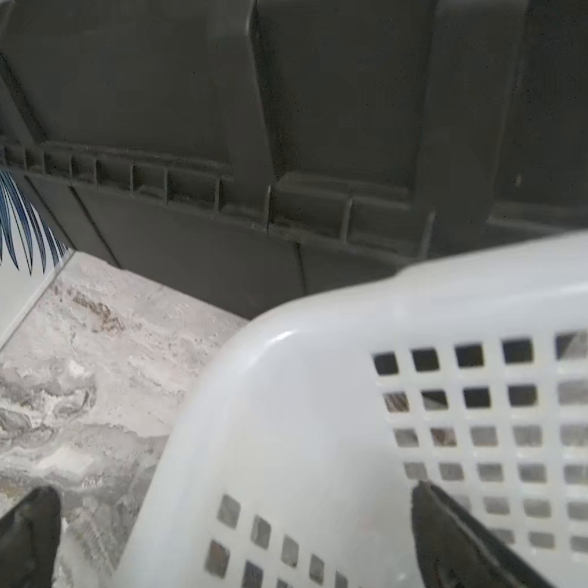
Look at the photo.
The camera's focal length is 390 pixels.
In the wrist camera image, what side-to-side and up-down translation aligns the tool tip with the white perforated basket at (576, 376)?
8.1 cm to the right; 2.8 cm up.
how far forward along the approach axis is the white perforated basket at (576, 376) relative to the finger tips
~1.2 cm.
